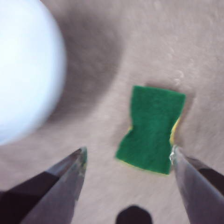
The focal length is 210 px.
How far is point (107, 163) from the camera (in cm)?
28.8
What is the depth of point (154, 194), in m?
0.266
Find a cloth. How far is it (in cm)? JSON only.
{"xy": [152, 129], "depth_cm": 24.7}
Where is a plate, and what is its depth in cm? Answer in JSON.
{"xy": [15, 70], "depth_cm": 33.1}
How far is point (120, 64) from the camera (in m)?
0.318
